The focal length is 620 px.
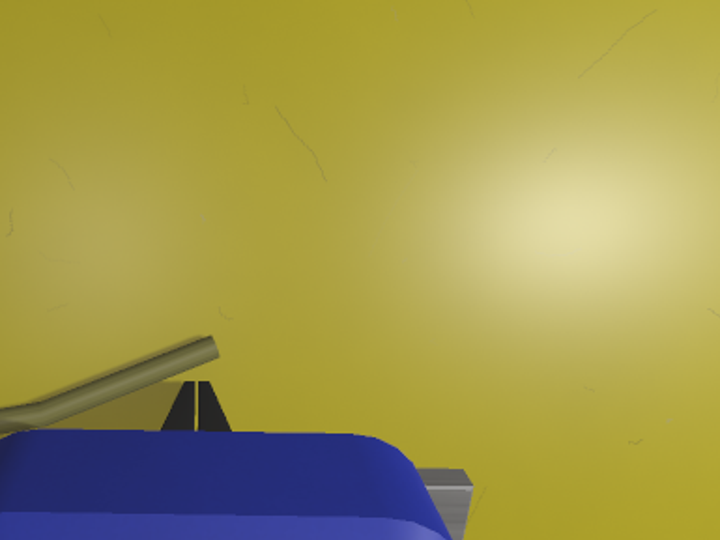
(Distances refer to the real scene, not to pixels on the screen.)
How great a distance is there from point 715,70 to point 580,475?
0.131 metres

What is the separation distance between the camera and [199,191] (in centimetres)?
16.3

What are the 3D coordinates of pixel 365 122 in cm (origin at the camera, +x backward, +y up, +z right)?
(-18.2, 4.2, 0.0)

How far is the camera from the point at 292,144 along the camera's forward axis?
173 millimetres

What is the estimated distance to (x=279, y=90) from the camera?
0.172m

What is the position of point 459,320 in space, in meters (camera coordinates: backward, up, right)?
(-0.193, -0.014, 0.026)

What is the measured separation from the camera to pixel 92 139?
0.152 metres

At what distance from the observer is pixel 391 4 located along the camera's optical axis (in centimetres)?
18.4

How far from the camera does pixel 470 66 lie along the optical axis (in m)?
0.194

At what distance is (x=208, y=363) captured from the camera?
16.4 centimetres

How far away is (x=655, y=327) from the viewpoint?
0.218 m

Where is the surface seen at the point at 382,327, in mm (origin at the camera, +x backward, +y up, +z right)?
(-184, -16, 4)

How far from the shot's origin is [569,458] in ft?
0.680
